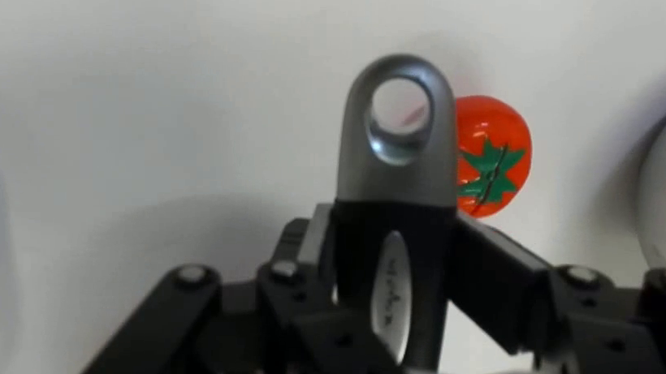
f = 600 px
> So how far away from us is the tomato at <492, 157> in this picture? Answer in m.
0.271 m
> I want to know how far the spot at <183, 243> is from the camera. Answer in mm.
286 mm
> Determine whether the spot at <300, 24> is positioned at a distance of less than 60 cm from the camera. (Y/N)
Y
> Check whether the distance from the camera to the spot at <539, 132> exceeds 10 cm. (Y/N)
Y
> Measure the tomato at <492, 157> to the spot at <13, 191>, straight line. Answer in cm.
21.0 cm
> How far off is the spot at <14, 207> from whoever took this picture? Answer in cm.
25.0 cm
